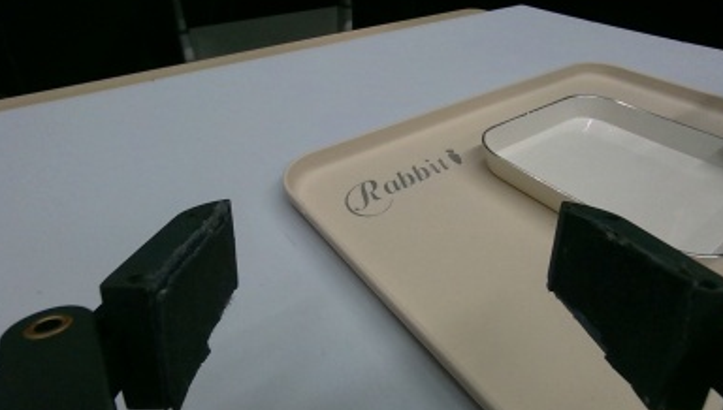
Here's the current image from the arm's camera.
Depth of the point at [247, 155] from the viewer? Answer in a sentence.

That's 0.308m.

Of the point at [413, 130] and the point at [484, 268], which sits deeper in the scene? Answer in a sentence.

The point at [413, 130] is more distant.

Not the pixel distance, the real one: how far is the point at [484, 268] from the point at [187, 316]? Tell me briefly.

Approximately 0.176m.

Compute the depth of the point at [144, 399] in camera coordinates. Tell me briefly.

Somewhere near 0.066m.

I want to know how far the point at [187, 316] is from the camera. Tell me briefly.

0.070m from the camera.

